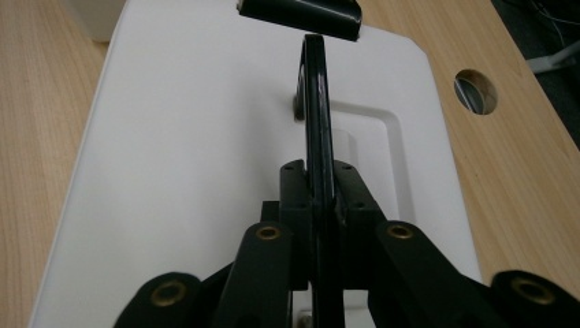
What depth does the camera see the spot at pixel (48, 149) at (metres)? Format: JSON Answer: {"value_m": 0.19}
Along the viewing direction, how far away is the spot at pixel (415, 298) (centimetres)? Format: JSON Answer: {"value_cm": 5}
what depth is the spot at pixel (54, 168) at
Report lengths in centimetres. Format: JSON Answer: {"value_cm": 19}
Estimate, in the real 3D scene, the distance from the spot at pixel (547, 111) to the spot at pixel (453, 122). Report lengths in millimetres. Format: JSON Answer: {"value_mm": 120}
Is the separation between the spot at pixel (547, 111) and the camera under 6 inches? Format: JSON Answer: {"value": false}
